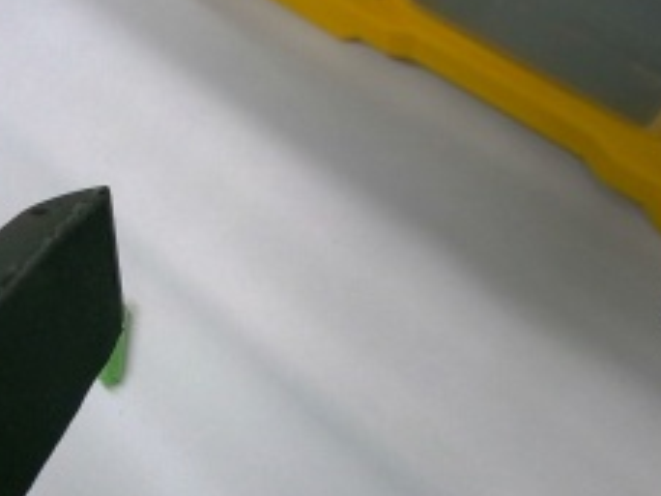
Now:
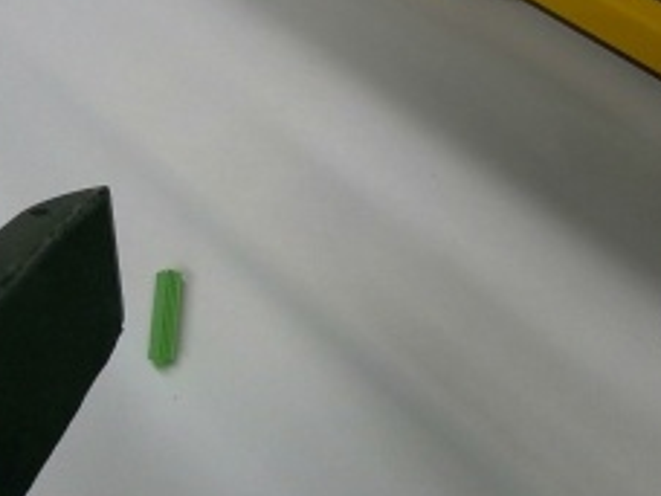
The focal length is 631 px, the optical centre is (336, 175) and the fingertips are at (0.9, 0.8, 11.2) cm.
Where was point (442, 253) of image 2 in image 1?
[351, 287]
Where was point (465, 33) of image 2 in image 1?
[375, 98]
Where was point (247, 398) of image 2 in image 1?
[183, 411]
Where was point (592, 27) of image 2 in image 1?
[478, 90]
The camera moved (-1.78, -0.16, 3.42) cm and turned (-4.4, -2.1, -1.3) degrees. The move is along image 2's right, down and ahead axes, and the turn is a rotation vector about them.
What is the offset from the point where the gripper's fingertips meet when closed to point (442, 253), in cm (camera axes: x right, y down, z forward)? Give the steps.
Same point in image 1: (351, 287)
Lens distortion: small
Without the rotation = (351, 287) rotated by (4.4, 2.1, 1.3) degrees = (372, 238)
Shift in x = 372 - 442 = -70 px
Pixels from centre = 372 - 336 = 36 px
Depth = (focal length * move right - pixels from centre * move ahead) / shift = (631 * (-1.78) - 36 * 3.42) / (-70) = (-1123.18 - 123.12) / (-70) = -1246.3 / (-70) = 17.8 cm
Right of the camera = (x - centre x) * depth / focal length = (442 - 336) * 17.8 / 631 = 3.0 cm
Down from the camera = (y - centre y) * depth / focal length = (253 - 175) * 17.8 / 631 = 2.2 cm
From the fingertips = (right, down, depth) - fingertips = (3.0, 2.2, 17.8) - (0.9, 0.8, 11.2) = (2.1, 1.4, 6.6) cm
Between the fingers? no
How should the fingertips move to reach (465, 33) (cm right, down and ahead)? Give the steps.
Same point in image 1: (375, 98)
Lens distortion: small
Without the rotation = (375, 98) rotated by (4.4, 2.1, 1.3) degrees = (401, 49)
Shift in x = 401 - 465 = -64 px
Pixels from centre = 401 - 336 = 65 px
Depth = (focal length * move right - pixels from centre * move ahead) / shift = (631 * (-1.78) - 65 * 3.42) / (-64) = (-1123.18 - 222.3) / (-64) = -1345.48 / (-64) = 21.0 cm
Right of the camera = (x - centre x) * depth / focal length = (465 - 336) * 21.0 / 631 = 4.3 cm
Down from the camera = (y - centre y) * depth / focal length = (33 - 175) * 21.0 / 631 = -4.7 cm
From the fingertips = (right, down, depth) - fingertips = (4.3, -4.7, 21.0) - (0.9, 0.8, 11.2) = (3.4, -5.5, 9.8) cm
Between the fingers? no
